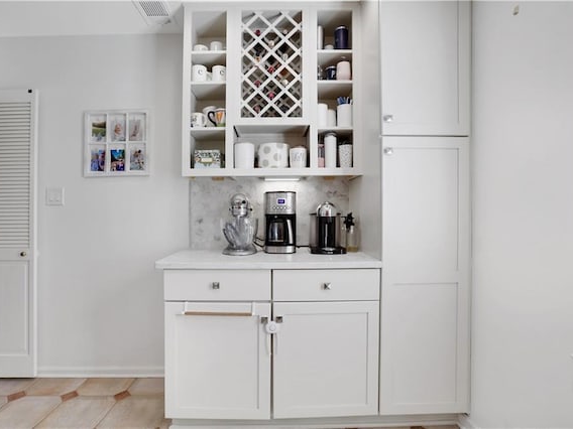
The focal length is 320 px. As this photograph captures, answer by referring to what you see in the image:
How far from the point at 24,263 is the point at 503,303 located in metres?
2.77

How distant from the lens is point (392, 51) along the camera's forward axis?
64.6 inches

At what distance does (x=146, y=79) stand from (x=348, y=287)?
189 cm

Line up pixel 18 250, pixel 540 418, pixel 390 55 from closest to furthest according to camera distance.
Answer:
pixel 540 418, pixel 390 55, pixel 18 250

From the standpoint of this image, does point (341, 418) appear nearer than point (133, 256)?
Yes

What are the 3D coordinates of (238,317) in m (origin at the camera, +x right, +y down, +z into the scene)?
(-0.24, 0.51, 1.58)

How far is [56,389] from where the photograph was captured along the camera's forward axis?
2.00 metres

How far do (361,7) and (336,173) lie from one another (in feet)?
3.21

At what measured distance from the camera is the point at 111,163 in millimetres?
2162

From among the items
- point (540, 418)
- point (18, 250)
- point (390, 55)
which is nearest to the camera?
point (540, 418)

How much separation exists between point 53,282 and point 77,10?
1748 mm

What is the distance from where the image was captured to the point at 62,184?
2.16 m

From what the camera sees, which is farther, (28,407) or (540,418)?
(28,407)

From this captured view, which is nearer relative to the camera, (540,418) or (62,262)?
(540,418)

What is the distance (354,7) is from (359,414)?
2.22m

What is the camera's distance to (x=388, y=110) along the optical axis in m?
1.64

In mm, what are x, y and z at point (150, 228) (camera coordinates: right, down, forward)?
(-925, 93, 2178)

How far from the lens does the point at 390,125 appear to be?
1.64 metres

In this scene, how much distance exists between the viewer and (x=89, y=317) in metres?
2.17

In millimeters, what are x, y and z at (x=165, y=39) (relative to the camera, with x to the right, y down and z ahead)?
(-821, -1190, 2180)

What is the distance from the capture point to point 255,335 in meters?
1.58

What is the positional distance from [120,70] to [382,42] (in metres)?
1.70

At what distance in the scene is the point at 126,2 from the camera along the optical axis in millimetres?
1869
